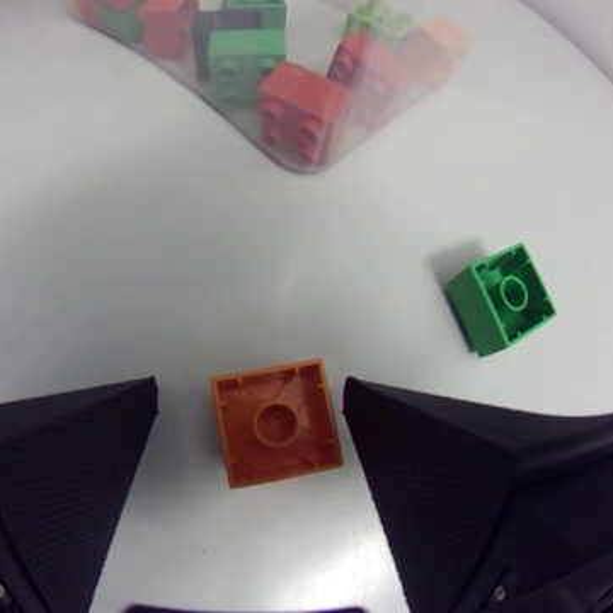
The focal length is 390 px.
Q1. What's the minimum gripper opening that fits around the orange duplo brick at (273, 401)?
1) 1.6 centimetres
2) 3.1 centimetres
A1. 2

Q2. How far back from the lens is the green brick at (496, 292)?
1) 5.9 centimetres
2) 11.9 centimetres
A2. 2

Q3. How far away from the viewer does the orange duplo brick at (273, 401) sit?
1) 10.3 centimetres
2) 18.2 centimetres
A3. 1

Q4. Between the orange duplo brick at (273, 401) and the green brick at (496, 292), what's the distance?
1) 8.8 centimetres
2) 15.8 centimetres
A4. 1

